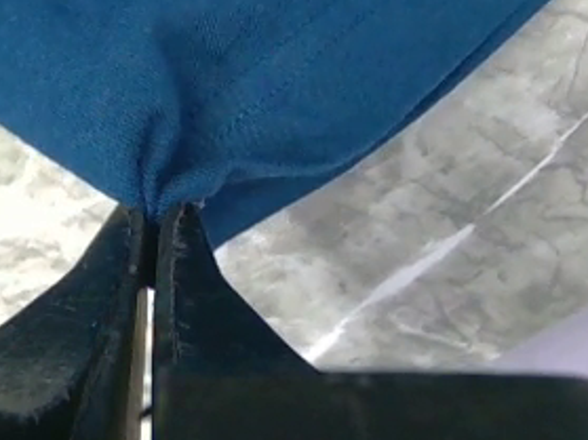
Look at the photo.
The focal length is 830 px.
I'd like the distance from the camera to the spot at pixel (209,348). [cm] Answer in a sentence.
The spot at pixel (209,348) has a depth from the camera of 8.4 cm.
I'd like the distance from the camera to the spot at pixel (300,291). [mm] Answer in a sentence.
Along the camera's viewing axis, the spot at pixel (300,291) is 212 mm out.
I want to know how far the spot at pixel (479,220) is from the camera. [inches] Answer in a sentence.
Along the camera's viewing axis, the spot at pixel (479,220) is 8.0 in out.
